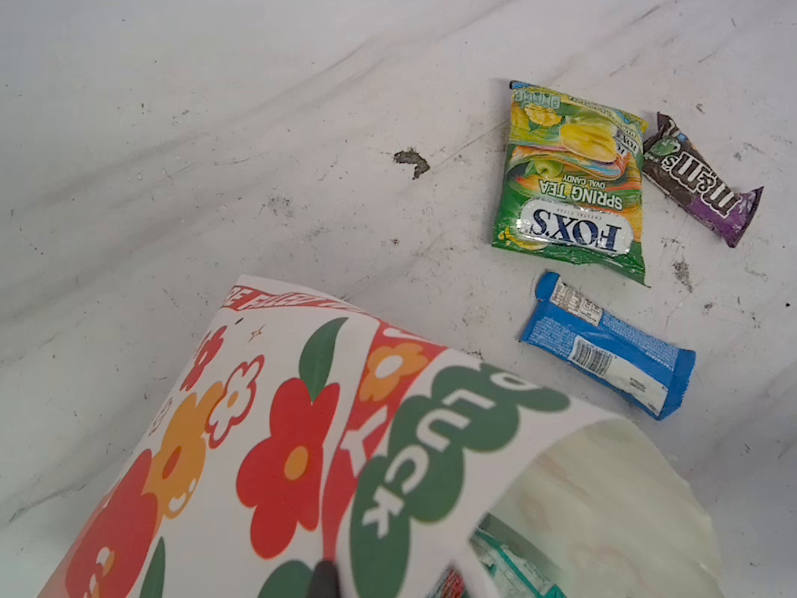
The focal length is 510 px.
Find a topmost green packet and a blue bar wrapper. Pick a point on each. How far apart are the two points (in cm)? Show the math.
Topmost green packet: pixel (571, 200), depth ≈ 41.9 cm
Blue bar wrapper: pixel (645, 368), depth ≈ 39.9 cm
Difference across the image ≈ 13.8 cm
Depth difference = 41.9 − 39.9 = 2.0 cm
Straight-line distance = √(difference across the image² + depth difference²) = √(13.8² + 2.0²) = 13.9 cm
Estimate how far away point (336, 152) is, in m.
0.436
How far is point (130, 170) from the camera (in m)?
0.409
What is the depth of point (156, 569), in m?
0.144
